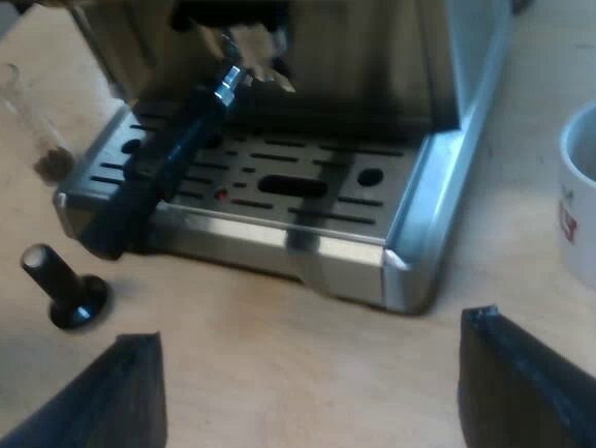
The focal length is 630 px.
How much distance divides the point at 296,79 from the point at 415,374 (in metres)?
0.236

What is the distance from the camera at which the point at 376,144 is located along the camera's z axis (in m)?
0.470

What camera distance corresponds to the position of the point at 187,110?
0.377 meters

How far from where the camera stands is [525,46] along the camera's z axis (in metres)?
0.584

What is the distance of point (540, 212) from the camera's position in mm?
464

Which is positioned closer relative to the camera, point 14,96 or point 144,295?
point 144,295

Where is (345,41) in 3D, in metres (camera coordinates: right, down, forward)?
(0.033, -0.127, 0.441)

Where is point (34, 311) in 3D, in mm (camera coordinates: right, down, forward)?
(-221, 74, 533)

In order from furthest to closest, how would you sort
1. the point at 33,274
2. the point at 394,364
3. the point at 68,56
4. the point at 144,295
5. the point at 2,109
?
the point at 68,56
the point at 2,109
the point at 144,295
the point at 33,274
the point at 394,364

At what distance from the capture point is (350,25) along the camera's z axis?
428 mm

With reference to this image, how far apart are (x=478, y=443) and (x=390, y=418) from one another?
0.299 meters

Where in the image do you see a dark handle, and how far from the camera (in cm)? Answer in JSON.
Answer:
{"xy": [164, 169], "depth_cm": 35.1}

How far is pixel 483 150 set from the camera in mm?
517

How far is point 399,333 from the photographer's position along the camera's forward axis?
0.431 m

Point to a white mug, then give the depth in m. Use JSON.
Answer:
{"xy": [590, 199], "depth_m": 0.358}

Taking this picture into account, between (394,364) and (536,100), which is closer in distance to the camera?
(394,364)

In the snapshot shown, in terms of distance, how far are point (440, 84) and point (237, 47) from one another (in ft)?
0.478

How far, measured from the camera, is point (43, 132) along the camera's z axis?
1.958 ft

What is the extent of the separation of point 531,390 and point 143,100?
1.783 ft
